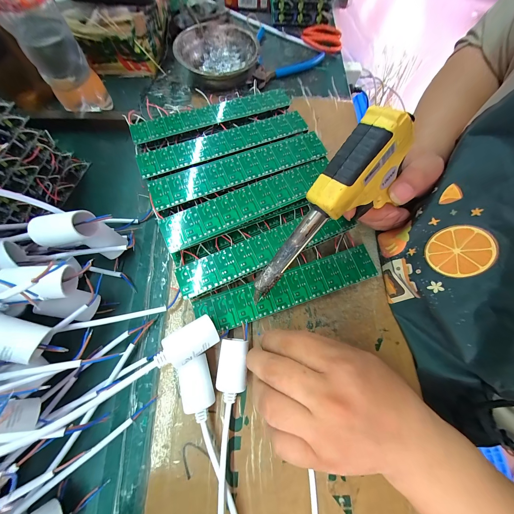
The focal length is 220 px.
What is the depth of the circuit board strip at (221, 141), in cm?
25.3
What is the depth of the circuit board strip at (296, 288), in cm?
24.0
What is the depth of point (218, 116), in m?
0.27
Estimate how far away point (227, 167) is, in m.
0.24
